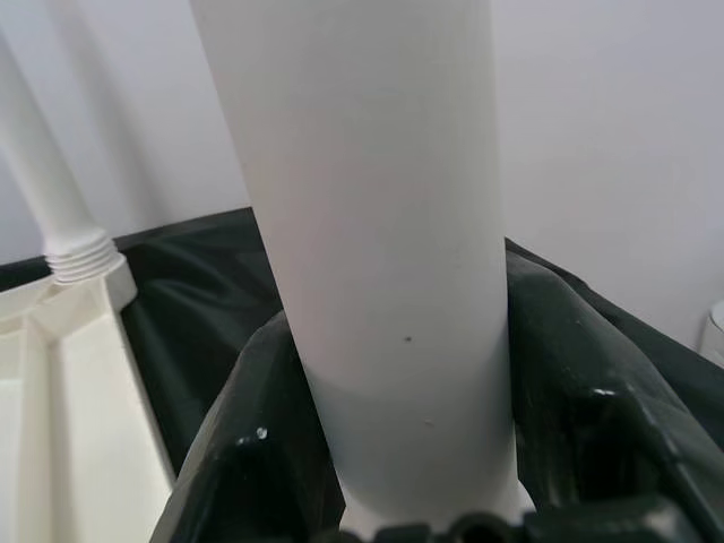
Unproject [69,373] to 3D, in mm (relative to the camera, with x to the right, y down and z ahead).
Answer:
(-161, 60, 251)

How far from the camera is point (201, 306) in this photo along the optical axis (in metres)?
0.334

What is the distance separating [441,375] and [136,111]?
45.9 centimetres

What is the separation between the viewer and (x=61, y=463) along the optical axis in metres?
0.196

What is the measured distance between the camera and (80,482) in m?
0.186

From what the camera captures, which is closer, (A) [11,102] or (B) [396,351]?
(B) [396,351]

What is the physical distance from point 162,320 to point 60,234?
0.089m

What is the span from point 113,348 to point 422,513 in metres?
0.244

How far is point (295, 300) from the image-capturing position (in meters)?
0.064

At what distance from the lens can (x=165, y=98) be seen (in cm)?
43.1

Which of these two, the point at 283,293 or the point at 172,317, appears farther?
the point at 172,317

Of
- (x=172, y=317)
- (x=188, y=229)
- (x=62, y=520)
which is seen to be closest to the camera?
(x=62, y=520)

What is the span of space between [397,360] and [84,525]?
0.573 ft

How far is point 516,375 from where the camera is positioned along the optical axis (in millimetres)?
70

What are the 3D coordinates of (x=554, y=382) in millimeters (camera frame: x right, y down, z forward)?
(24, 15, 58)

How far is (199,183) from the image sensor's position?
1.559 ft

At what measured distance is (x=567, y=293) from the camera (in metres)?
0.070

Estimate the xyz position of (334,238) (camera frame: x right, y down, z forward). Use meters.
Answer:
(-0.004, -0.003, 0.058)

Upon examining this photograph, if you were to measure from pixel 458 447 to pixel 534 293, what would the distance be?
0.085 ft

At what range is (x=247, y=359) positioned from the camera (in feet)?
0.231

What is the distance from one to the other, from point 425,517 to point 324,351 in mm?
35

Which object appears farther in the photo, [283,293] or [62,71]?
[62,71]

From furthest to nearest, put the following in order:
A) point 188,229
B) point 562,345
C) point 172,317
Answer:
point 188,229 > point 172,317 > point 562,345
